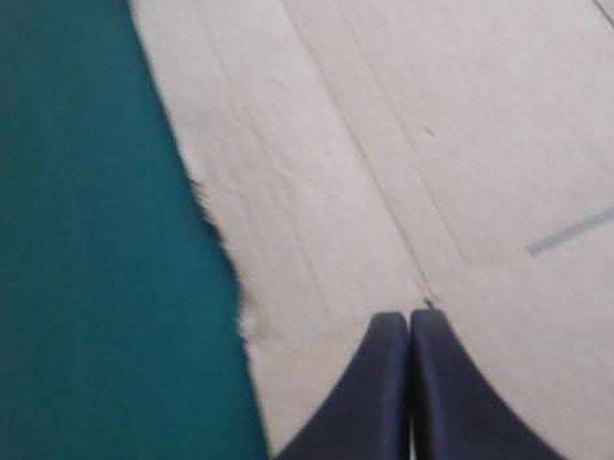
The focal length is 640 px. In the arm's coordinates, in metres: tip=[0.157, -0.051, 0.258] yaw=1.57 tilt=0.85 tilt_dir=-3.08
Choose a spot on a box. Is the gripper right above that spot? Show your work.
Box: pixel (485, 141)
Going straight down, the gripper lands at: (445, 459)
Error right in the image ≈ 0.034 m
Error up in the image ≈ 0.170 m
Image right, in the arm's axes = (cos(yaw), sin(yaw)) = (cos(1.57), sin(1.57)) = (0.001, 1.000)
Image up, in the arm's axes = (-sin(yaw), cos(yaw)) = (-1.000, 0.001)
Move = error right × image right + error up × image up = 0.034 × (0.001, 1.000) + 0.170 × (-1.000, 0.001) = (-0.170, 0.034) m
Goal = tip + move = (0.157, -0.051) + (-0.170, 0.034) = (-0.013, -0.017) m
Length of the move = √((-0.170)² + 0.034²) = 0.173 m
Lined up (within 0.02 m)? 0.173 ≥ 0.02, so no
